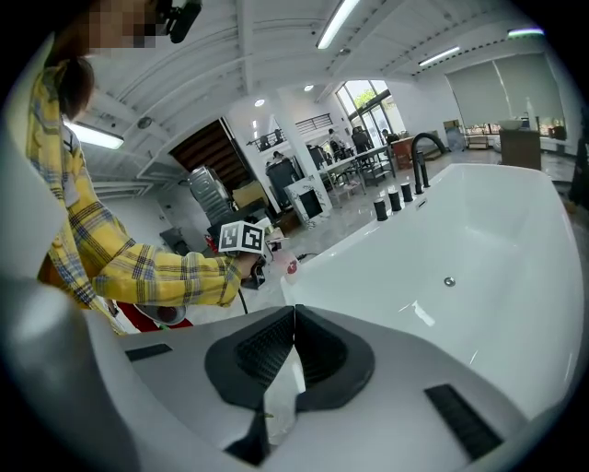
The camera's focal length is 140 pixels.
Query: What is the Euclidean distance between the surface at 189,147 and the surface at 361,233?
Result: Approx. 11.7 feet.
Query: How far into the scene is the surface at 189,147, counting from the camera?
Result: Approx. 7.2 feet.
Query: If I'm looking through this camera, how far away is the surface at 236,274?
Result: Approx. 1.0 feet.
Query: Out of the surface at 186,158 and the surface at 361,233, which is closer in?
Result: The surface at 361,233.
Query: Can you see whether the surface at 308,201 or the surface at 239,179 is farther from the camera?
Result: The surface at 239,179.
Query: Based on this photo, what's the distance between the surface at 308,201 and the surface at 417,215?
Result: Approx. 5.9 feet.
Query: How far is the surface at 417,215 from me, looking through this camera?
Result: Approx. 1.6 feet.
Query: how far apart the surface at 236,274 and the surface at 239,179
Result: Approx. 12.9 feet.
